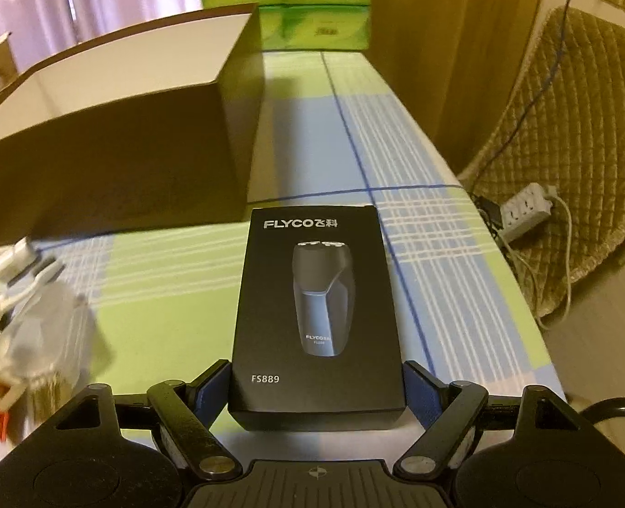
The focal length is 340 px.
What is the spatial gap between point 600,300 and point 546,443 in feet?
2.426

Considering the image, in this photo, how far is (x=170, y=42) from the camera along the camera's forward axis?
339 mm

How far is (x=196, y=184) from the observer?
0.751 ft

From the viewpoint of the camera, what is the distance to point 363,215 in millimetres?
190

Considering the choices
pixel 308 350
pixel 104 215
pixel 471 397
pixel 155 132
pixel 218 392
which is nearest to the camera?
pixel 471 397

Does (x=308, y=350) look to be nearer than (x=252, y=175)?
Yes

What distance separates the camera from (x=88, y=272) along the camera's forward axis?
0.790ft

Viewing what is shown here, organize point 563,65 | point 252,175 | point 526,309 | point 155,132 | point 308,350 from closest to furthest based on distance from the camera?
point 308,350 → point 155,132 → point 526,309 → point 252,175 → point 563,65

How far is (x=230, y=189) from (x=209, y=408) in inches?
6.46

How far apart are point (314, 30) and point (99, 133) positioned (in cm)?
41.3

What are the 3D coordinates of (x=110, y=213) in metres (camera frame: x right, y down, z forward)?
(-0.164, -0.037, 0.244)

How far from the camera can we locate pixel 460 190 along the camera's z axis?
0.289m

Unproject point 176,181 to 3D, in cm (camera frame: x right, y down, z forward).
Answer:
(-9.5, -5.3, 22.5)

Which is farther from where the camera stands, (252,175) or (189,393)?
(252,175)

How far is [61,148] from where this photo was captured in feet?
0.607

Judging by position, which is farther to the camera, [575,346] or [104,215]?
[575,346]

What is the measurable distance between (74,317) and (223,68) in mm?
207

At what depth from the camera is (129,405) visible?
0.257 ft

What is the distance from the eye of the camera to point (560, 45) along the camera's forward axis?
44.6cm

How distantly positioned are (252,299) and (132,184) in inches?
5.64

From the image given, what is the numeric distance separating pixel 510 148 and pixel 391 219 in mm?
602

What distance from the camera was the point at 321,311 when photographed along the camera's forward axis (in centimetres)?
15.0

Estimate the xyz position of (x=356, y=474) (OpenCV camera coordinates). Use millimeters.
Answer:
(8, 39, 52)
